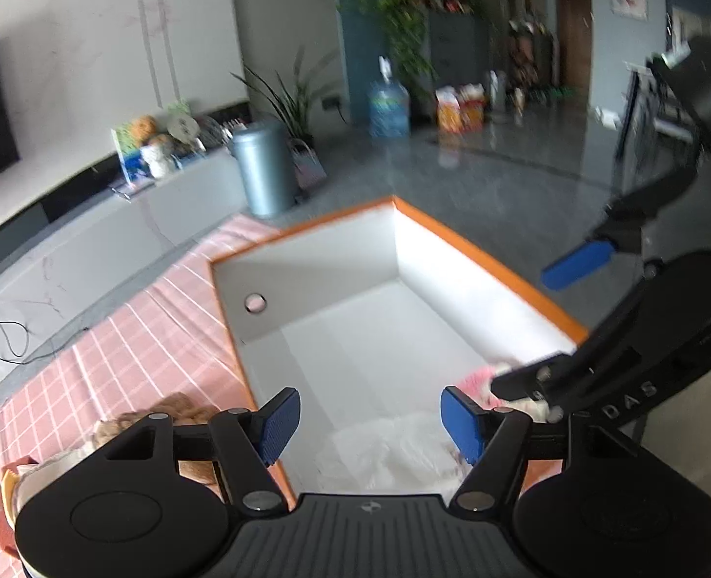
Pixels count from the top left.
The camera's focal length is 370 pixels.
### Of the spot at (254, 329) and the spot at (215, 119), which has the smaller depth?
spot at (254, 329)

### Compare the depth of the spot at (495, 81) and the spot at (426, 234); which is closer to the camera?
spot at (426, 234)

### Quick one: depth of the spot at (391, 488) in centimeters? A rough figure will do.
23

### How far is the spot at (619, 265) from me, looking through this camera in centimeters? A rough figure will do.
114

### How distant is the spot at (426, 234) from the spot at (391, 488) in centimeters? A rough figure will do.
24

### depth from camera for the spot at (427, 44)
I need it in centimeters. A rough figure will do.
214

